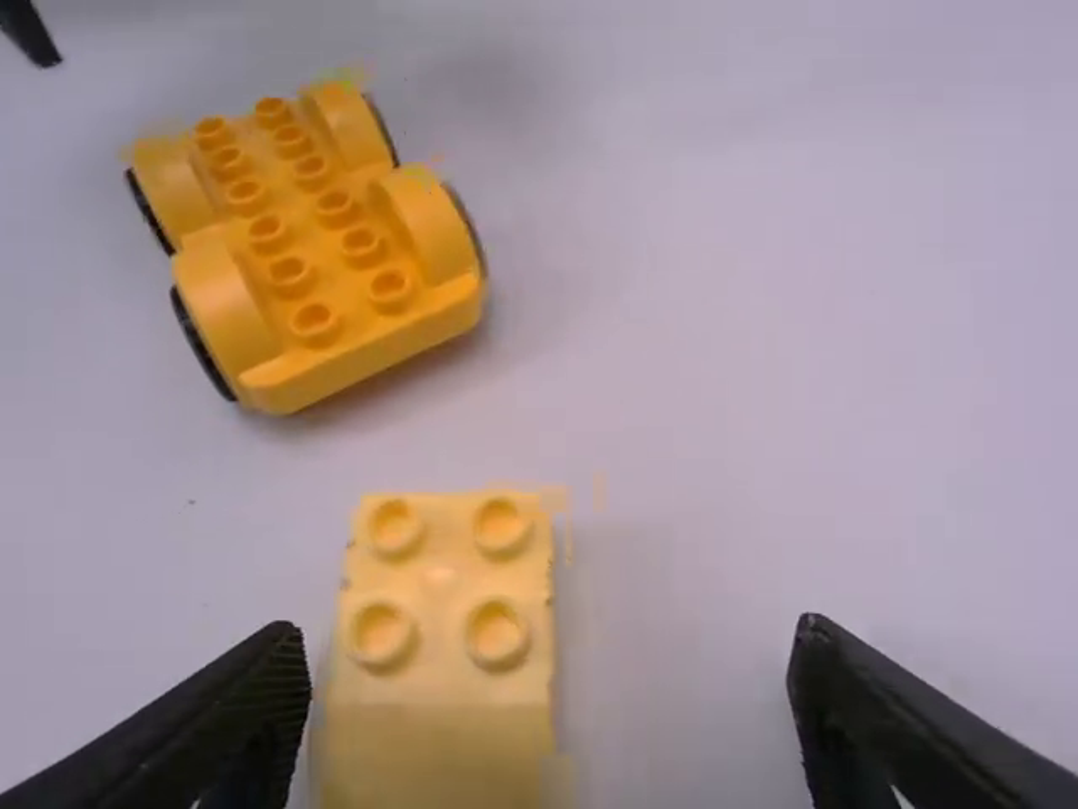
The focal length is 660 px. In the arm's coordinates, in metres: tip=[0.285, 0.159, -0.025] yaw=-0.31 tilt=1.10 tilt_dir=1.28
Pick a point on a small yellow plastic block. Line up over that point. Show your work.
Small yellow plastic block: at (435, 691)
Where the gripper would land: (545, 654)
Error right in the image ≈ -0.015 m
Error up in the image ≈ -0.006 m
Image right, in the arm's axes = (cos(yaw), sin(yaw)) = (cos(-0.31), sin(-0.31)) = (0.952, -0.305)
Image up, in the arm's axes = (-sin(yaw), cos(yaw)) = (0.305, 0.952)
Move = error right × image right + error up × image up = -0.015 × (0.952, -0.305) + (-0.006) × (0.305, 0.952) = (-0.016, -0.001) m
New position = tip + move = (0.285, 0.159) + (-0.016, -0.001) = (0.269, 0.158) m
Distance to move = √((-0.016)² + (-0.001)²) = 0.016 m
Already lined up (within 0.02 m)? 0.016 < 0.02, so yes
